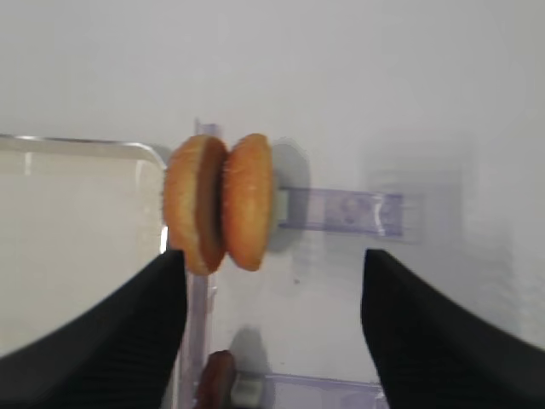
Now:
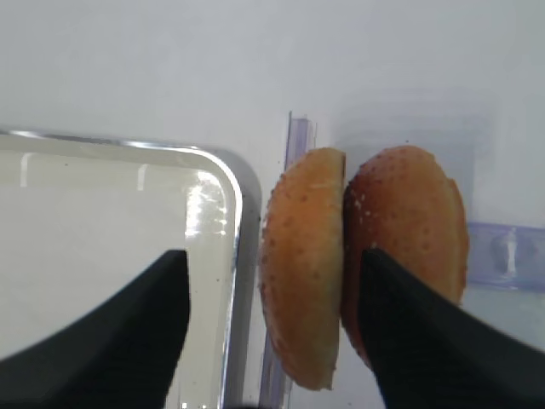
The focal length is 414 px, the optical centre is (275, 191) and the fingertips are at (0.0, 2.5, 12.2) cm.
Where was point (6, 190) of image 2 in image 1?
[8, 177]
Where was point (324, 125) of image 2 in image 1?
[226, 128]
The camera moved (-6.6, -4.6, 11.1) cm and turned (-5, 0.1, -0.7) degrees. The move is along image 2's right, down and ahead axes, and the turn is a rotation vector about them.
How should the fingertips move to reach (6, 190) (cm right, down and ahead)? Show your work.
Match in image 1: (8, 177)
Lens distortion: small
With the camera's turn undone = (8, 177) rotated by (5, -0.1, 0.7) degrees = (5, 137)
Shift in y = 137 - 190 = -53 px
Pixels from centre = 137 - 191 = -54 px
Depth = (focal length × move down - pixels from centre × move ahead) / shift = (414 × (-4.6) - (-54) × 11.1) / (-53) = (-1904.4 - (-599.4)) / (-53) = -1305 / (-53) = 24.6 cm
Right of the camera ≈ -15.8 cm
Down from the camera ≈ 0.0 cm
Offset = (right, down, depth) - fingertips = (-15.8, 0.0, 24.6) - (0.0, 2.5, 12.2) = (-15.8, -2.5, 12.4) cm
If I closed now, would that point be between the fingertips? no
